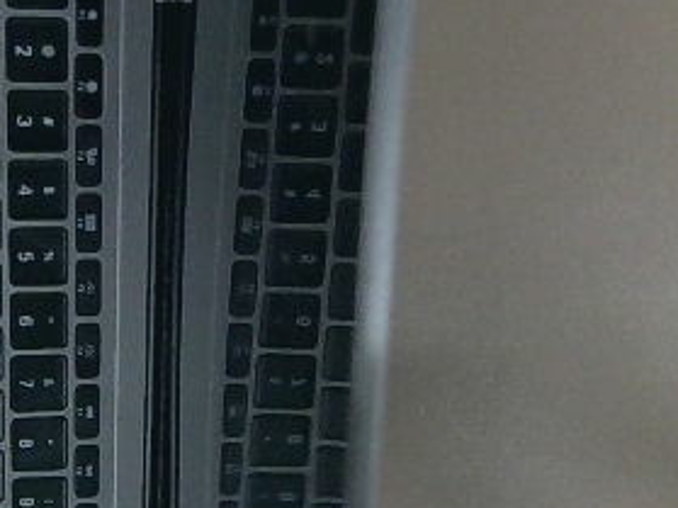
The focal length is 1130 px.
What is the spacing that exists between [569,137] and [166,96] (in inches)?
4.73

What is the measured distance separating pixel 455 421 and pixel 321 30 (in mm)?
129

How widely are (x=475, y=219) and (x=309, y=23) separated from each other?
0.256 feet

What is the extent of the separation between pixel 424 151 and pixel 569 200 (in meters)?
0.048

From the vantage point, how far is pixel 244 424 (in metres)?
0.339

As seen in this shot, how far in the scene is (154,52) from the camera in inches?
11.89

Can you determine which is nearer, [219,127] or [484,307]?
[219,127]

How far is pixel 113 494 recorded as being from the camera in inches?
13.13

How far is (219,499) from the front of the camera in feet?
1.129

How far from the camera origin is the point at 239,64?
0.310m

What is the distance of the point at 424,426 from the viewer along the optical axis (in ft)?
1.172

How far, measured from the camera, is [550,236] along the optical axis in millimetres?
350

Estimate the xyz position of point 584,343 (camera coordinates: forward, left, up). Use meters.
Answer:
(0.362, -0.075, -0.028)

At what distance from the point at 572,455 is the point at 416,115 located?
124 millimetres

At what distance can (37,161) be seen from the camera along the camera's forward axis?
0.976 ft

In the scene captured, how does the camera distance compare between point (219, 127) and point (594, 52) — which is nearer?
point (219, 127)

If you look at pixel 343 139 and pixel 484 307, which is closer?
pixel 343 139

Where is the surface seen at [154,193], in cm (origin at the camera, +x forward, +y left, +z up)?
(31.3, 5.2, 1.7)

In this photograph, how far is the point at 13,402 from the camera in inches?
12.35

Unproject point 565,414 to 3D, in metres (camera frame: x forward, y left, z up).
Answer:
(0.368, -0.070, -0.051)

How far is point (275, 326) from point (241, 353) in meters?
0.013
